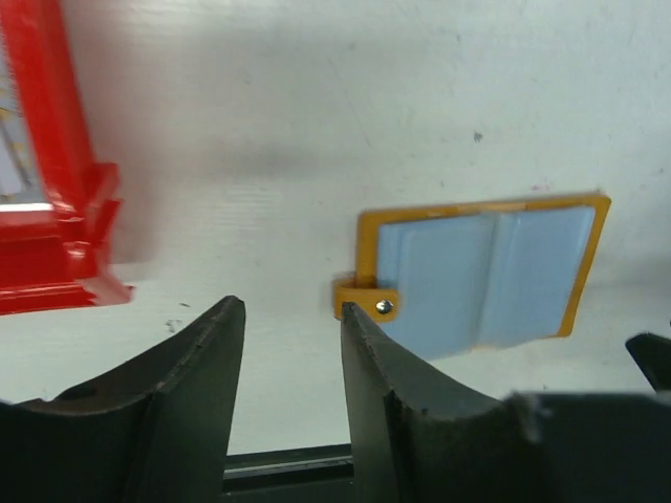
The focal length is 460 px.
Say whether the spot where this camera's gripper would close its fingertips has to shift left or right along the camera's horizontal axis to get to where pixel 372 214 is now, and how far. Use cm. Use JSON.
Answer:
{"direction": "right", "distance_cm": 3.5}

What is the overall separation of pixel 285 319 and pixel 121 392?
0.669 ft

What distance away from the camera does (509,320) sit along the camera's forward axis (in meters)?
0.304

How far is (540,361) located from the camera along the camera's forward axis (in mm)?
342

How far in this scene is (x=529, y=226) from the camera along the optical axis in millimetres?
279

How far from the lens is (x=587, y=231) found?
0.986 ft

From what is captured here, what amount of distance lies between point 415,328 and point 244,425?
0.132 meters

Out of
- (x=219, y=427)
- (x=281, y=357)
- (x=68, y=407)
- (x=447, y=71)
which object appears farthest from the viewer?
(x=281, y=357)

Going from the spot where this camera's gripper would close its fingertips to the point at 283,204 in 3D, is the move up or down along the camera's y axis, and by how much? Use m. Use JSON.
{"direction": "up", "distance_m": 0.044}

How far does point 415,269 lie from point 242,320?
0.141 m

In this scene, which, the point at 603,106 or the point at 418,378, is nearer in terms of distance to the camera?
the point at 418,378

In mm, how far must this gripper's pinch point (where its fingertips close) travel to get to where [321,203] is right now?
109

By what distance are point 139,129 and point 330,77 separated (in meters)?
0.095

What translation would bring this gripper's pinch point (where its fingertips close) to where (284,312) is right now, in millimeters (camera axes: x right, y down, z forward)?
(-16, 18, 123)

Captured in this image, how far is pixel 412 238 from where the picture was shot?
0.261m

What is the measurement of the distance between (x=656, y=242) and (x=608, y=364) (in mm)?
102

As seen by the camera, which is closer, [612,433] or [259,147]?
[612,433]

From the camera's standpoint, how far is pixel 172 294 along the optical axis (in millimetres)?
249

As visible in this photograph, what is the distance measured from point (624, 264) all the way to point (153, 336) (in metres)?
0.313

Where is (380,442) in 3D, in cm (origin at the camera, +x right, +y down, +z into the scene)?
(0.6, 2.8, 6.5)

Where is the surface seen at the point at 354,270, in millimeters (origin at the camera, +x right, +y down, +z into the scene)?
(11, 12, 271)

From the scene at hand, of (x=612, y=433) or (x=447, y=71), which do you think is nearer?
(x=612, y=433)

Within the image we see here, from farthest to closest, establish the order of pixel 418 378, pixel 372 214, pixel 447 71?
pixel 372 214, pixel 447 71, pixel 418 378

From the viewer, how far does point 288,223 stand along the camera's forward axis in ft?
0.815

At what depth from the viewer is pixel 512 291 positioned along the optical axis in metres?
0.295

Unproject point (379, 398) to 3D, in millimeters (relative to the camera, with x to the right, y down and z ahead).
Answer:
(7, 24, 73)

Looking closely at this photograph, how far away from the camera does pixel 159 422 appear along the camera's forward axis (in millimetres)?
66
